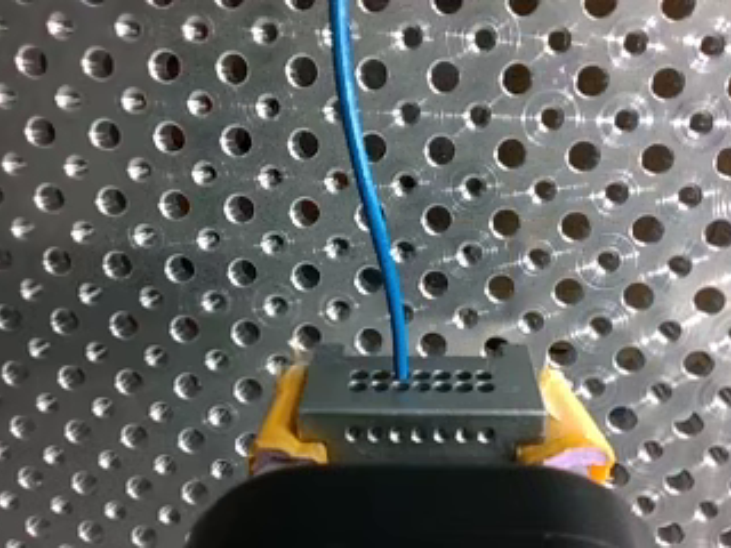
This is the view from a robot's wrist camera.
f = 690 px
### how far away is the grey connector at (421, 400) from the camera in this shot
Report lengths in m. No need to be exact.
0.11 meters

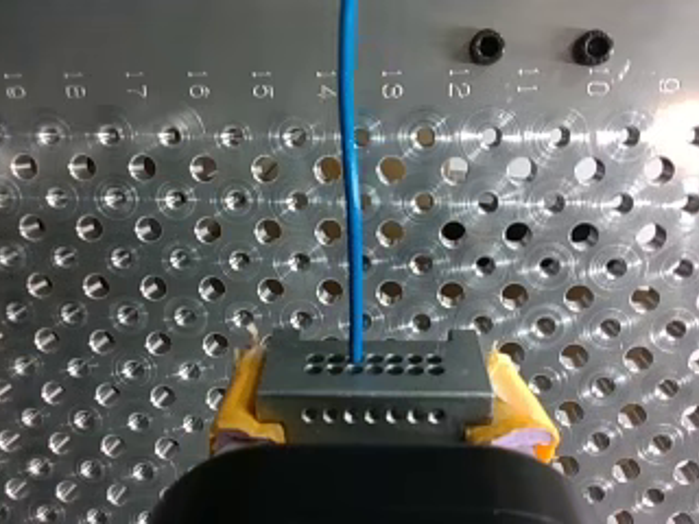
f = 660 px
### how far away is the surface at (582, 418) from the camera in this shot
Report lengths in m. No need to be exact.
0.22 meters

